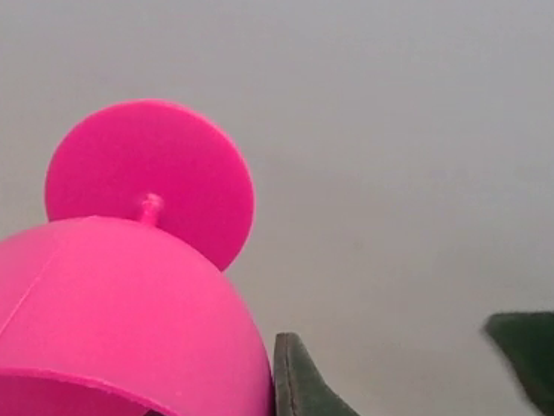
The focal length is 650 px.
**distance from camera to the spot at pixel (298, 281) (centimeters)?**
73.3 centimeters

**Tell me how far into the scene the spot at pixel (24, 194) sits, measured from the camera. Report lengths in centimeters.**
81.5 centimeters

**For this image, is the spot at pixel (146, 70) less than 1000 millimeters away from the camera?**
Yes

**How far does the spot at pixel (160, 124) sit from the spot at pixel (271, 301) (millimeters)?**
549 millimeters

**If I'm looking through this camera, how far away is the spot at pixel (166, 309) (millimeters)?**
103 millimeters

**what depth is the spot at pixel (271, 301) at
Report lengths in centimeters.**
75.4 centimeters

